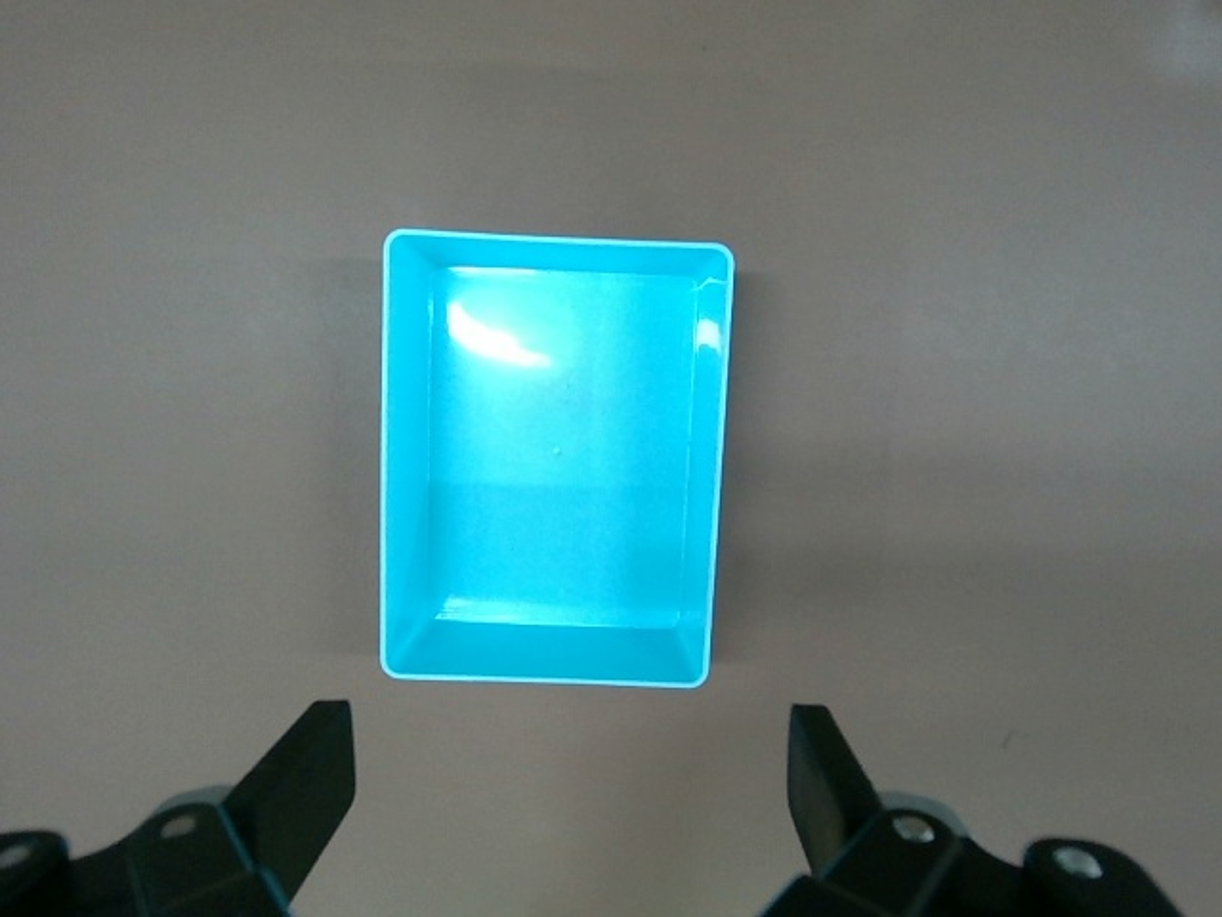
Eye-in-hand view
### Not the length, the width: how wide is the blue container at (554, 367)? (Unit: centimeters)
24.8 centimeters

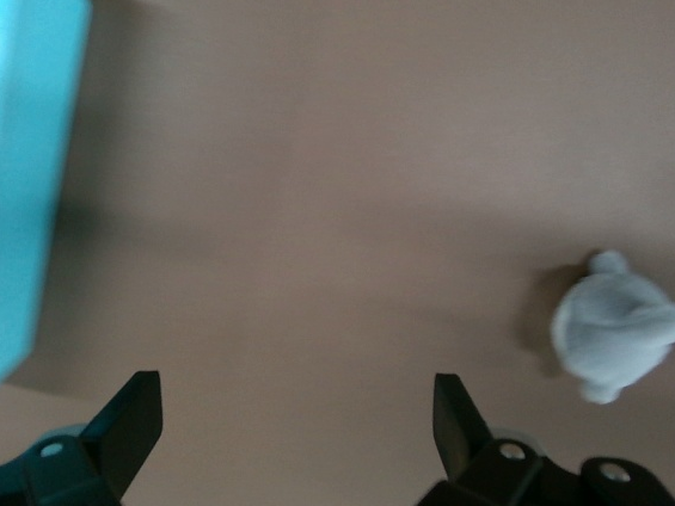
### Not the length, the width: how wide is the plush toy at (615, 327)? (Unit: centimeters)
10.1 centimeters

